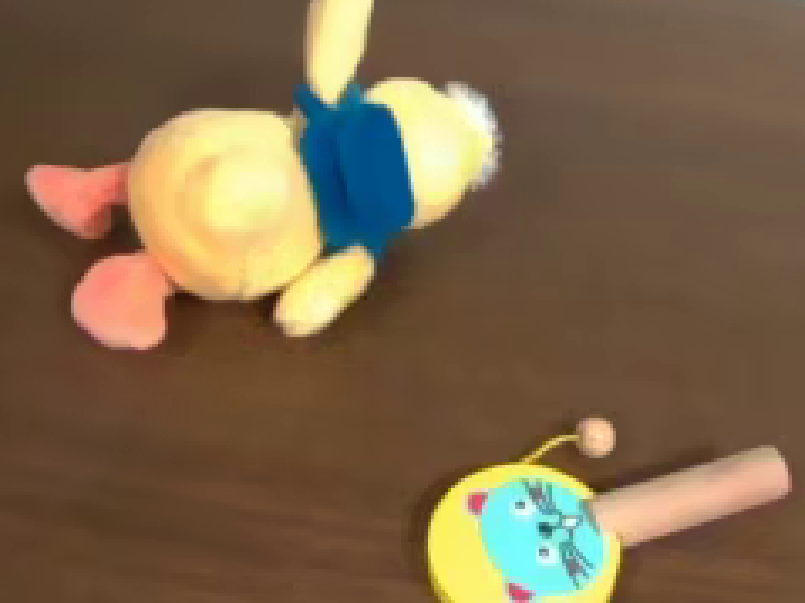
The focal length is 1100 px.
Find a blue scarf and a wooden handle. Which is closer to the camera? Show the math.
Blue scarf: pixel (355, 156), depth ≈ 34.7 cm
Wooden handle: pixel (645, 510), depth ≈ 29.3 cm
Depths: 29.3 < 34.7
Closer to the camera: wooden handle
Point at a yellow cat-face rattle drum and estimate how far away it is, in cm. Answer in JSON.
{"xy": [527, 537], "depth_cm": 28.2}
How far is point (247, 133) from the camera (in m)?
0.337
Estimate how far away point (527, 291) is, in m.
0.380
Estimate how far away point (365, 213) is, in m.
0.349
